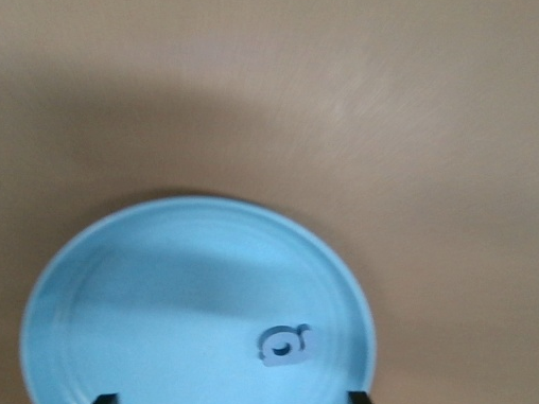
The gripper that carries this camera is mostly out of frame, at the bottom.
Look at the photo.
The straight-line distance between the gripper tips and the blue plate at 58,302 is 12 cm.
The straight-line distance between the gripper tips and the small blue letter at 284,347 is 9 cm.
